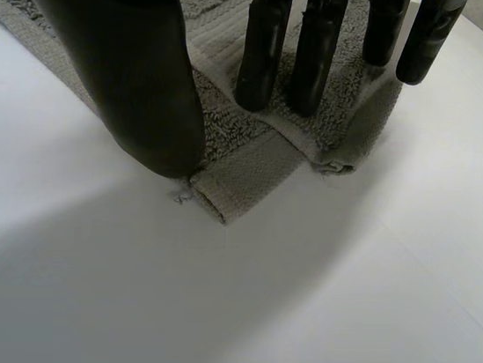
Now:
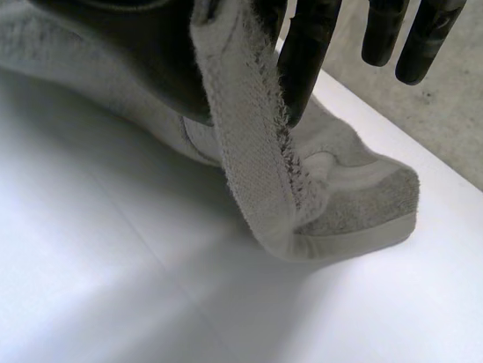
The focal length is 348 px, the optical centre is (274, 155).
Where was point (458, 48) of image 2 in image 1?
out of view
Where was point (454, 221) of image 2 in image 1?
out of view
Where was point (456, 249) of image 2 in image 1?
out of view
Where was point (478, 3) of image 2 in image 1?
out of view
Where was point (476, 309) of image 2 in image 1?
out of view
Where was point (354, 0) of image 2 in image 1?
out of view
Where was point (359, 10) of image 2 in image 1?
out of view
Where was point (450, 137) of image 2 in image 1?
out of view
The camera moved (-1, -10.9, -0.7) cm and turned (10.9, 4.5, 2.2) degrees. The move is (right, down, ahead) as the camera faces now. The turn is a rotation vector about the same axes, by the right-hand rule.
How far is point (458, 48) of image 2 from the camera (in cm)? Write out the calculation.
Match in image 1: out of view, so can't triangulate
Depth by eye ≈ 56.6 cm
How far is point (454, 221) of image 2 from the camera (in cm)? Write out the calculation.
Match in image 1: out of view, so can't triangulate
Depth by eye ≈ 47.7 cm
